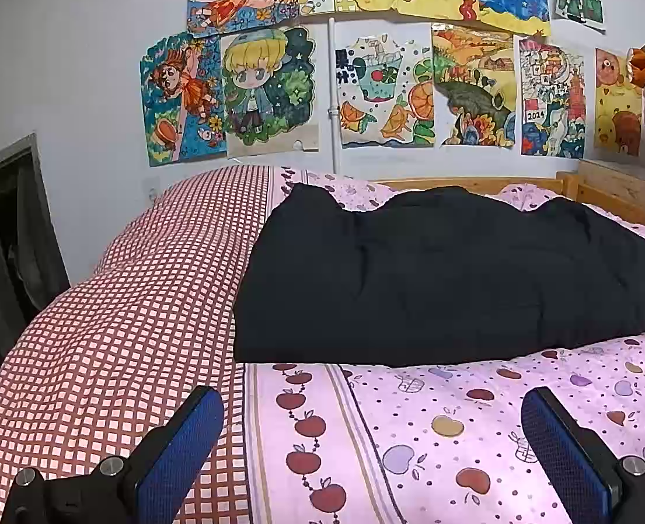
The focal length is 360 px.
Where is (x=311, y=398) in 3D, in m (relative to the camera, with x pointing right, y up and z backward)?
(-0.009, -0.091, -0.230)

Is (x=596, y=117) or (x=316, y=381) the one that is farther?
(x=596, y=117)

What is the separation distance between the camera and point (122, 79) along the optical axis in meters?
0.840

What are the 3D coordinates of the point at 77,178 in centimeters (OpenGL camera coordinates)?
(-79.9, 27.7, -94.8)

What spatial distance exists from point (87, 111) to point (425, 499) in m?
1.217

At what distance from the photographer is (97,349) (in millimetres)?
249

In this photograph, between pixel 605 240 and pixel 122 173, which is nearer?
pixel 605 240

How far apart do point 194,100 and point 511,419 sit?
998 millimetres

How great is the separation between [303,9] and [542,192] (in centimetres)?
76.6

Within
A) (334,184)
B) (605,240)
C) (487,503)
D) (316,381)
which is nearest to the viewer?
(487,503)

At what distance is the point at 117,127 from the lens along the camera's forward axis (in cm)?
89.6

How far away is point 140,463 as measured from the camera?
6.6cm

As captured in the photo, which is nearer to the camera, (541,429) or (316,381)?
(541,429)

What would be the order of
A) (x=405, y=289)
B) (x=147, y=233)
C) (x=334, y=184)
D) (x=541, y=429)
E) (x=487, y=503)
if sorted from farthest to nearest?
(x=334, y=184) > (x=147, y=233) > (x=405, y=289) > (x=487, y=503) > (x=541, y=429)

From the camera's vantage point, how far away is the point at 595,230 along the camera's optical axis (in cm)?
38.3

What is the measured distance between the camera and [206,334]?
295 millimetres

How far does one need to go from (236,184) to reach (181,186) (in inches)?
3.86

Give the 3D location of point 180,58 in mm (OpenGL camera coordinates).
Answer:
(-409, 562, -828)

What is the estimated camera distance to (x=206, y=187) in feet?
1.816

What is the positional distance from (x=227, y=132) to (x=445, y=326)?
2.757 feet

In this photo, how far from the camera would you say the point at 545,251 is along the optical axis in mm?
304

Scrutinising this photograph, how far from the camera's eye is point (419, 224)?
35.1 cm

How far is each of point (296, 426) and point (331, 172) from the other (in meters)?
0.832
